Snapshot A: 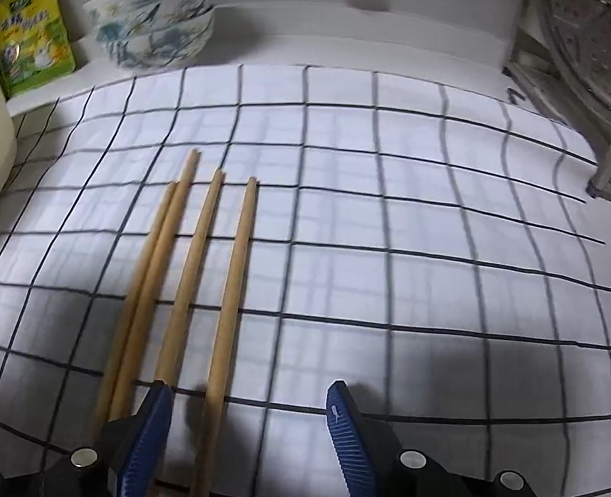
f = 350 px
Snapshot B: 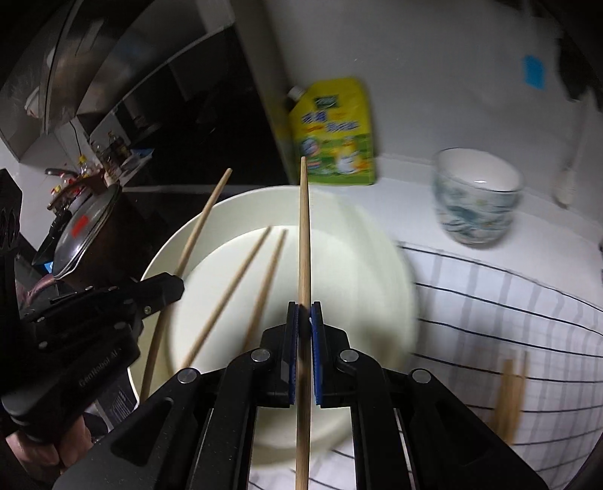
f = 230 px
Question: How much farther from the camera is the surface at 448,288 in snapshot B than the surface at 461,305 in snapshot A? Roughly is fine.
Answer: 66 millimeters

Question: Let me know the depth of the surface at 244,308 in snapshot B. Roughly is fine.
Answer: approx. 244 millimeters

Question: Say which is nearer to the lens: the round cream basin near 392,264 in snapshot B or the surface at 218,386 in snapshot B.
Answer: the surface at 218,386 in snapshot B

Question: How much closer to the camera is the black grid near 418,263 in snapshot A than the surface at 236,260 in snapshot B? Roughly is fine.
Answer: 124 millimeters

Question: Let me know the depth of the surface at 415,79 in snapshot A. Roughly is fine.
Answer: approx. 217 millimeters

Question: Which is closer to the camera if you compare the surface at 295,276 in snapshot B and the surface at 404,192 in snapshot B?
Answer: the surface at 295,276 in snapshot B

